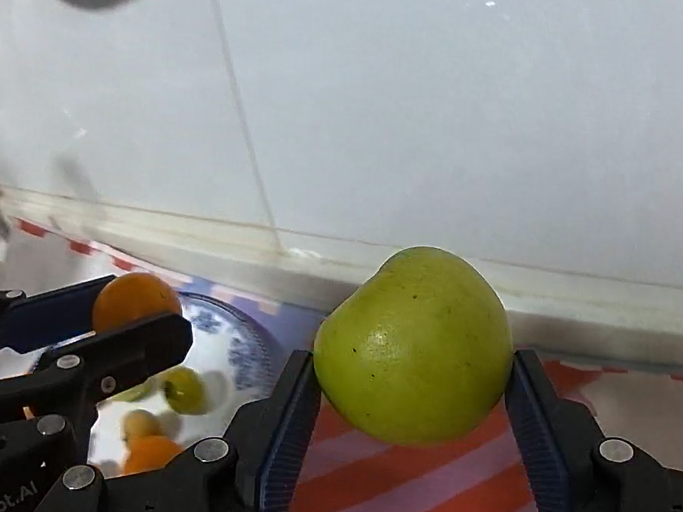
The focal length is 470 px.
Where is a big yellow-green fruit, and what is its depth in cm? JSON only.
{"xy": [412, 361], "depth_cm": 9.4}
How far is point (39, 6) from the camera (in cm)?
24.3
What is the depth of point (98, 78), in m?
0.268
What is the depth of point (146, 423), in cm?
22.9
